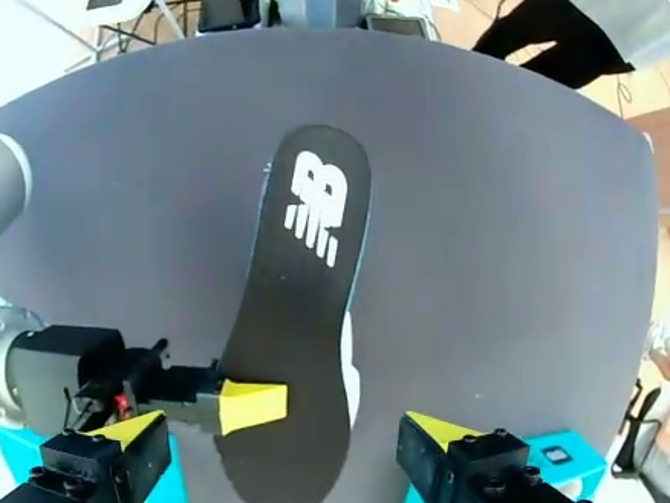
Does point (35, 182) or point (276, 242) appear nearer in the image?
point (276, 242)

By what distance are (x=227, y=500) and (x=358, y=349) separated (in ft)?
1.23

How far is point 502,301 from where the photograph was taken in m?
0.44

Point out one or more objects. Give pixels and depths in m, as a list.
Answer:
- thin black foam insole [295,320]: 0.170 m

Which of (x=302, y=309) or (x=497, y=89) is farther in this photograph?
(x=497, y=89)

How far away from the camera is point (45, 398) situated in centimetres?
11.8

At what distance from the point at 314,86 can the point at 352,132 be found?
86mm

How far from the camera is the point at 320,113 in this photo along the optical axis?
0.41 meters

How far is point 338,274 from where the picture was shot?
0.17 m

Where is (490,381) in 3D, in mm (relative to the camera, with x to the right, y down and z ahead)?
(254, 193, 443)

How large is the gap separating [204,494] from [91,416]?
48.6 cm

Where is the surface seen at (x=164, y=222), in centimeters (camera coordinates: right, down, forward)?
(-23.5, -4.6, 40.7)

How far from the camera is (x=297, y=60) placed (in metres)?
0.41

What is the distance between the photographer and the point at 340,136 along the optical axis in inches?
6.91

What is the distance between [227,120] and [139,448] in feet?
1.40

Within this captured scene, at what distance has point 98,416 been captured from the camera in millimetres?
114

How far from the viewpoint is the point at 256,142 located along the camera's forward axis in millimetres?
411

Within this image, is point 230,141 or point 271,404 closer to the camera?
point 271,404
